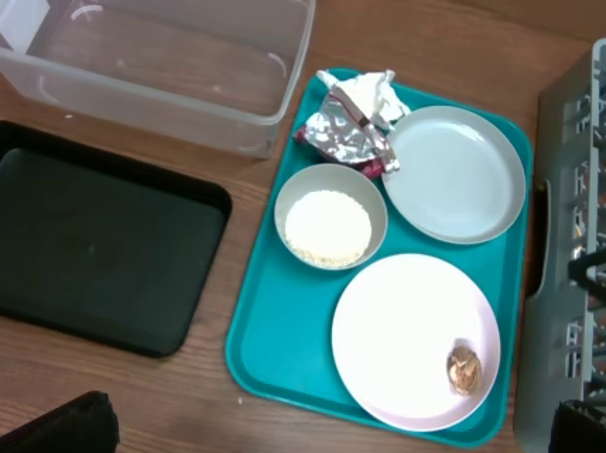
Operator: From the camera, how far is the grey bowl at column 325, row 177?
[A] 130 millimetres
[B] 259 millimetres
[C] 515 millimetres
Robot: C
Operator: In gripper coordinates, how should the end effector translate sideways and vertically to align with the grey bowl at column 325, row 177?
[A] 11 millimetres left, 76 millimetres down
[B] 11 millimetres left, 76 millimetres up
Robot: A
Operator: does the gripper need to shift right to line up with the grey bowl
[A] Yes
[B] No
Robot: B
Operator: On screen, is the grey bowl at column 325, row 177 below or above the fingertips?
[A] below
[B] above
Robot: B
